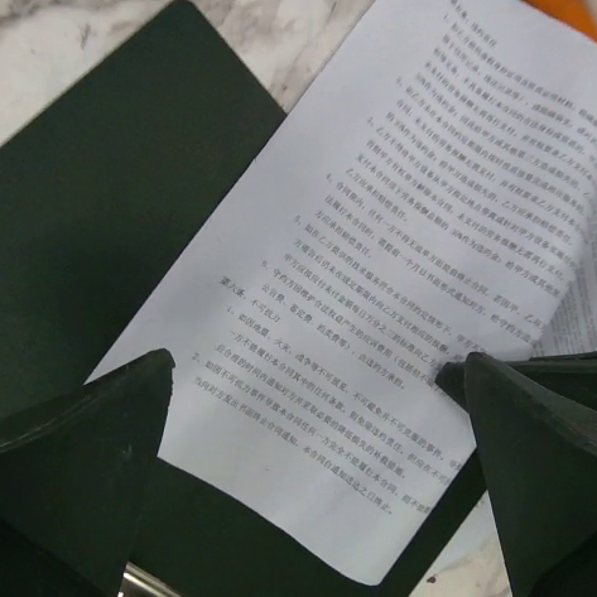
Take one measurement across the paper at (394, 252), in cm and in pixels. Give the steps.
Physical size ≈ 30.2 cm
Edge pixels: (227, 491), (556, 23)
Apparent size = √((556 − 227)² + (491 − 23)²) = 572 px
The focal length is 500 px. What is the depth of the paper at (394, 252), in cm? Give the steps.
Depth = focal length × physical size / apparent size = 500 × 30.2 / 572 = 26.4 cm
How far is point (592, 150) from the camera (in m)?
0.278
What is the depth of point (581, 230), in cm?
28.1
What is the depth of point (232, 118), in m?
0.221
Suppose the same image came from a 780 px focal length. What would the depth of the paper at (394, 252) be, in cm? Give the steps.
Depth = focal length × physical size / apparent size = 780 × 30.2 / 572 = 41.2 cm
